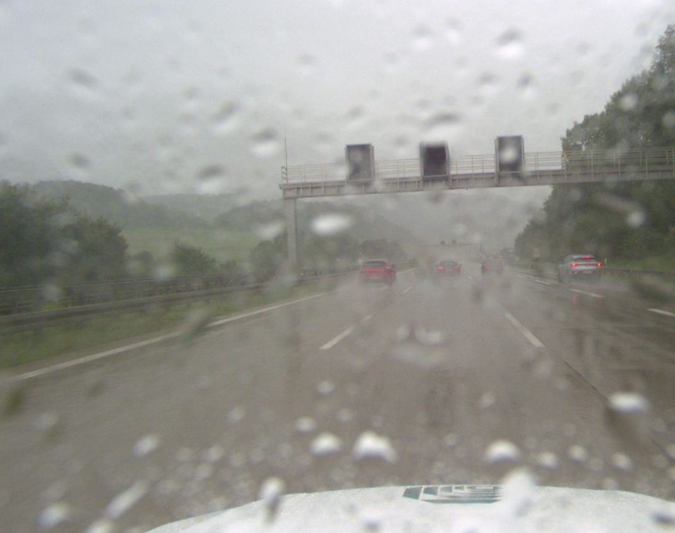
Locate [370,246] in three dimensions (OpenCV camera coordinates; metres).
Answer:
(2.14, -1.10, 34.16)

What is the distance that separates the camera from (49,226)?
50.5 meters

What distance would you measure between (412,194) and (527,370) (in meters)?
26.2

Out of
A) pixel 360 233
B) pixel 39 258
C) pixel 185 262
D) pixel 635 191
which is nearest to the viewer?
pixel 360 233

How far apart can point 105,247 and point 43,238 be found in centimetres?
983

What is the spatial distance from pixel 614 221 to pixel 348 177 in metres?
28.7

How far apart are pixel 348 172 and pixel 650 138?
3406cm

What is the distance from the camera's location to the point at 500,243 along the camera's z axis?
108ft

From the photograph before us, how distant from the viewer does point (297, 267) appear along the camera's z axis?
35314 millimetres

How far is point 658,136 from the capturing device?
51.8m

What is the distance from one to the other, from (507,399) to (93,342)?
9131 mm

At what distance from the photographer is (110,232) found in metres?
61.5

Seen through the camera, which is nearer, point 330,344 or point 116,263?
point 330,344

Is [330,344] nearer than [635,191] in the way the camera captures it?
Yes

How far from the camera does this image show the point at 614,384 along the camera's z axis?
6835 mm

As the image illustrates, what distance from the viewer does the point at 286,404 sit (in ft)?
22.3

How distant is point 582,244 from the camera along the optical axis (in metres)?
57.8

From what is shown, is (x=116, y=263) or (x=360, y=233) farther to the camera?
(x=116, y=263)

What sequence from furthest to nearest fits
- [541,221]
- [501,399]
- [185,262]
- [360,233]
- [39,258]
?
[185,262], [39,258], [360,233], [541,221], [501,399]

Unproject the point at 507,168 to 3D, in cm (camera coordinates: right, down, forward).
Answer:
(954, -534, 3235)

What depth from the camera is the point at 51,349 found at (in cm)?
1183

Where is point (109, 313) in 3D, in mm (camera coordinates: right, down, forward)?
(-4737, 996, 14351)

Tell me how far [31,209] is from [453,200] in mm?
33291
